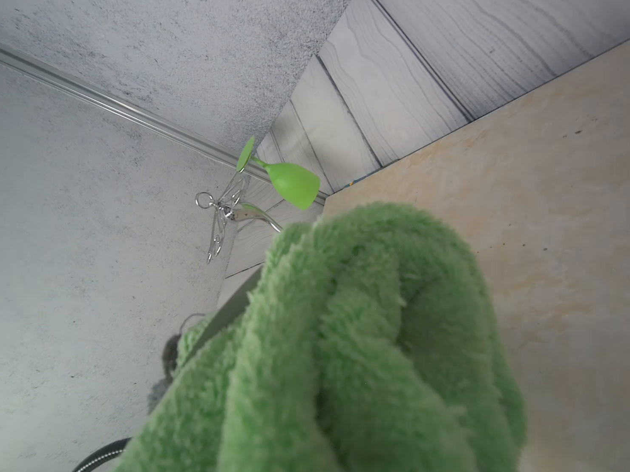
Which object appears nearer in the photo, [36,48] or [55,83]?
[36,48]

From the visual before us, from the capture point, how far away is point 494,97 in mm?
421

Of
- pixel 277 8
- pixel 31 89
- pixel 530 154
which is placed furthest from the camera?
pixel 31 89

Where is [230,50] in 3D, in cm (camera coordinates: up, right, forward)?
(28.1, -13.8, 47.9)

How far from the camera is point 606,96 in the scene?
0.299 meters

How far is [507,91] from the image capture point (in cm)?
40.6

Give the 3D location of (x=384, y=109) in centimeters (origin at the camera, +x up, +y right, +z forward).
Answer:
(20.2, 12.1, 50.1)

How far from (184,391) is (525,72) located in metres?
0.492

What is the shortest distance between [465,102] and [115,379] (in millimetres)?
861

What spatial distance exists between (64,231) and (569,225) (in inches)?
34.41

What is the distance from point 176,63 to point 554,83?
586 millimetres

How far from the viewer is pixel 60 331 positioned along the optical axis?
0.607 meters

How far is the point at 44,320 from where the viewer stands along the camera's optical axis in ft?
1.963

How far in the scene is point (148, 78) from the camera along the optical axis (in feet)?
1.945

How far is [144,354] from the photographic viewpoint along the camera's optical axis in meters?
0.668

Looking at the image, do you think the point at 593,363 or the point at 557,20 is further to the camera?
the point at 557,20

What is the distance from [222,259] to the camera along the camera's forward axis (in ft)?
2.525
